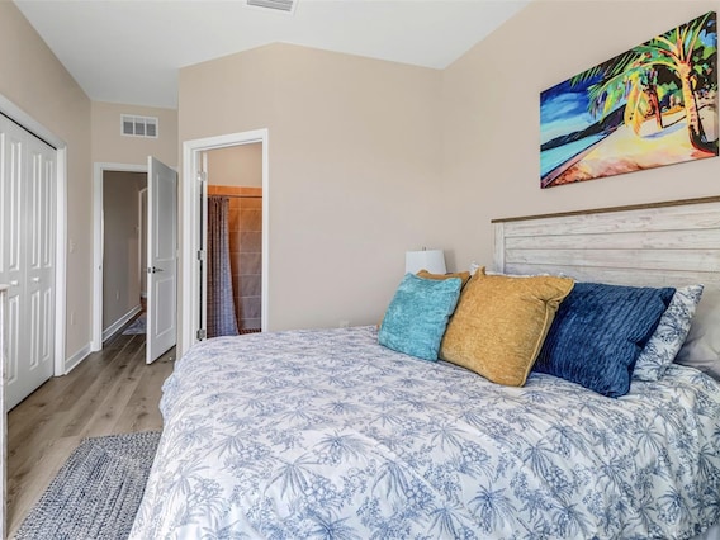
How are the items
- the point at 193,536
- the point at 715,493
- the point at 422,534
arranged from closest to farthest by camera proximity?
the point at 193,536 → the point at 422,534 → the point at 715,493

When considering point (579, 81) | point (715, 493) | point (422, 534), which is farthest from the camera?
point (579, 81)

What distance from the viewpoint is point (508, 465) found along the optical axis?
998 millimetres

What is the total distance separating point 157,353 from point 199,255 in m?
1.16

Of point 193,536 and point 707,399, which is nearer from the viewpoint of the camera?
point 193,536

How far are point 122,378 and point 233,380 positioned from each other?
8.07 feet

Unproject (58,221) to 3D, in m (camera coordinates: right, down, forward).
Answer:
(-2.56, -0.41, 3.25)

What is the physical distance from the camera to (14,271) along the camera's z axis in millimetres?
2568

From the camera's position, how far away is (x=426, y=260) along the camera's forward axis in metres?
2.89

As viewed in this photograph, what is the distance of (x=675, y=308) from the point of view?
1.44 meters

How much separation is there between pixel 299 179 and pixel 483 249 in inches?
57.3

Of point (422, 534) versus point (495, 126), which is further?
point (495, 126)

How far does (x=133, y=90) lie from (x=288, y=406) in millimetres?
3778

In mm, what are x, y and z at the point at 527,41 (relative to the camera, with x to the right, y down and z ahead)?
(1028, -1406, 2476)

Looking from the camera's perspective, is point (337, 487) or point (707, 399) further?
point (707, 399)

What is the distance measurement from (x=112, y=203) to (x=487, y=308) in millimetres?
5423

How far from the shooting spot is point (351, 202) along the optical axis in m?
3.13

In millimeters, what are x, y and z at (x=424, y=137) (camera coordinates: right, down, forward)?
(523, -1092, 3283)

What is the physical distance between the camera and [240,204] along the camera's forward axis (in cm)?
477

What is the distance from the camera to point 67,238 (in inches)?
132

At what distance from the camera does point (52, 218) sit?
3169 mm

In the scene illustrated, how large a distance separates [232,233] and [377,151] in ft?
7.81

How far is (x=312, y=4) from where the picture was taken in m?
2.47
